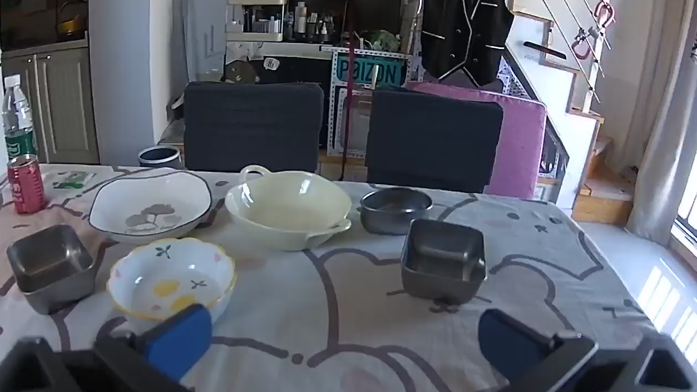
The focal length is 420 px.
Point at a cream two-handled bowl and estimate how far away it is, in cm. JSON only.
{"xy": [288, 207], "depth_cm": 63.1}
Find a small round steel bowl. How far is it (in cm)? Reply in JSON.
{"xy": [395, 209], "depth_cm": 64.8}
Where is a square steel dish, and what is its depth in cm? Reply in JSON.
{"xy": [50, 265], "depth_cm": 45.1}
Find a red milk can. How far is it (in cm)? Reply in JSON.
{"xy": [25, 183], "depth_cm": 53.8}
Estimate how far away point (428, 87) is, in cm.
190.4
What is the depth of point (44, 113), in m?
2.116
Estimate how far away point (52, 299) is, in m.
0.372
